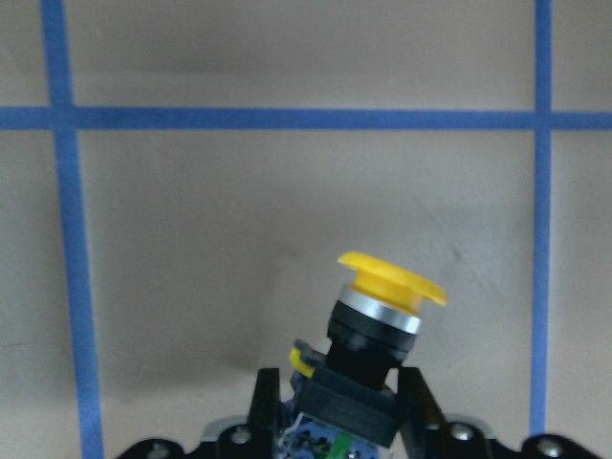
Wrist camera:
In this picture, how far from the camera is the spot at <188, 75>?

0.203 metres.

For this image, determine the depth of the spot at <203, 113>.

0.205 metres.

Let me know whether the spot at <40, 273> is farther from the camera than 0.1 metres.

Yes.

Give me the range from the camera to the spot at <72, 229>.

0.198 metres.

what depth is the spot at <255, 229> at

0.213 metres.

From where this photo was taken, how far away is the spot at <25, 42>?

0.189 metres.

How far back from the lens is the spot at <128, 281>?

0.204 metres.

